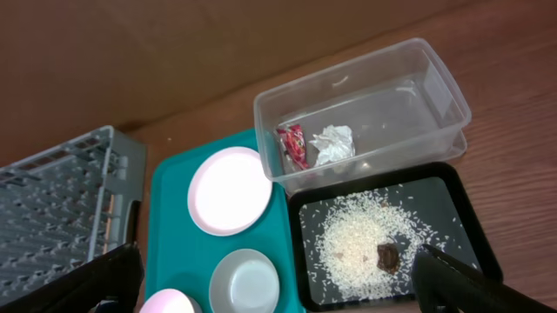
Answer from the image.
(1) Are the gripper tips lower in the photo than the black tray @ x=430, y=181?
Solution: yes
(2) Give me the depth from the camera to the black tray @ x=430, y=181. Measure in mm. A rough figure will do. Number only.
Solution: 460
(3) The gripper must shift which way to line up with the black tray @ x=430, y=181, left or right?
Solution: right
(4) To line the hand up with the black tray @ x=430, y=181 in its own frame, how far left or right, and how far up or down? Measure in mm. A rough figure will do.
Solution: right: 250, down: 158
